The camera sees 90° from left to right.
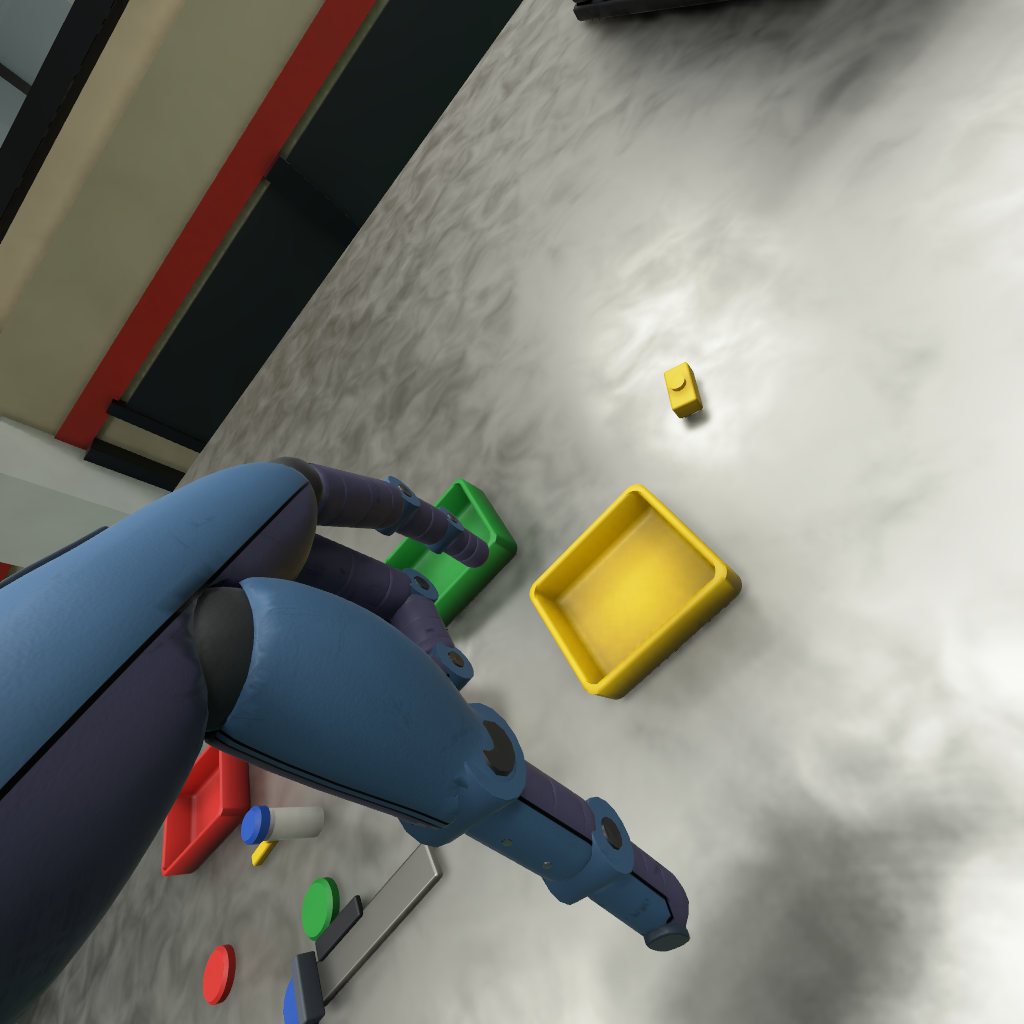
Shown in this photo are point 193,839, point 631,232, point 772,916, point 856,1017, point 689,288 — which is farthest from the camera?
point 193,839

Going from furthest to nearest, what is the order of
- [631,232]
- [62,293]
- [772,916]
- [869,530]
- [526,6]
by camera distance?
[62,293] → [526,6] → [631,232] → [869,530] → [772,916]

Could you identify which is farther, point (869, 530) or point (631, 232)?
point (631, 232)

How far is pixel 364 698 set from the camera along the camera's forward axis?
0.08 m

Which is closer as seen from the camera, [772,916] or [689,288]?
[772,916]

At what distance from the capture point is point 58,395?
2201 mm

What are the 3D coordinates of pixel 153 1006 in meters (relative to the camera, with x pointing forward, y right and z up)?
(0.557, -0.390, -0.538)

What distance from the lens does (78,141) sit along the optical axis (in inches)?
72.82

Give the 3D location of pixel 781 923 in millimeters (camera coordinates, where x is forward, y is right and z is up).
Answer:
(255, 134, -205)

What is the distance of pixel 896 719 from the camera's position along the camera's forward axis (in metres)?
0.26

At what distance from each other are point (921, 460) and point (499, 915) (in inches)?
15.45

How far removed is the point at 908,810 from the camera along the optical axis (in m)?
0.24

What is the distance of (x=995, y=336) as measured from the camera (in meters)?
0.29

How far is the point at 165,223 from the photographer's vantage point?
2.01 m

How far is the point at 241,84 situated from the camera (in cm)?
186.1

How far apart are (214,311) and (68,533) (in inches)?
44.80

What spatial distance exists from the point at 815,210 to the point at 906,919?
455 millimetres

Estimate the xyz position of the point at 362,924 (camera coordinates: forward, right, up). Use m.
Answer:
(0.409, -0.119, -0.330)

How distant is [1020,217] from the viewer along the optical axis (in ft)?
1.00

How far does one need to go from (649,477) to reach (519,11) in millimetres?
1139

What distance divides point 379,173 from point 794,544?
8.055 feet

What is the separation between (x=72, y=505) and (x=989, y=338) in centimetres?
279.2

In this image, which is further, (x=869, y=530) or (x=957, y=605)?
(x=869, y=530)
